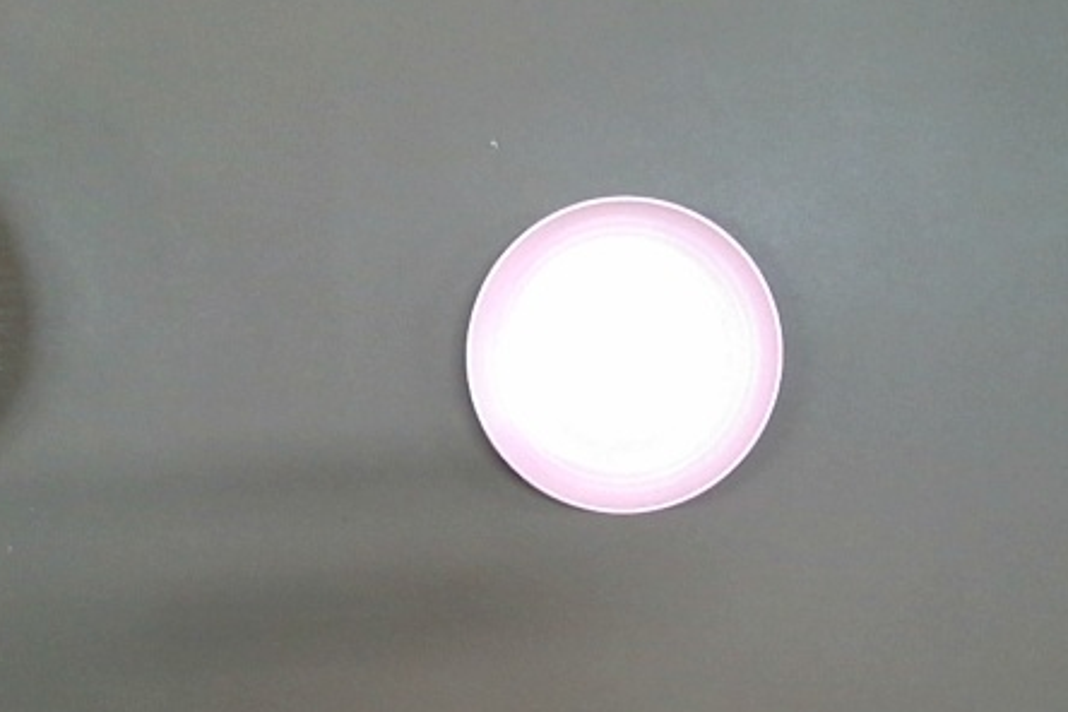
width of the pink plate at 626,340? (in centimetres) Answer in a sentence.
Edge to edge, the pink plate at 626,340 spans 19.6 cm.
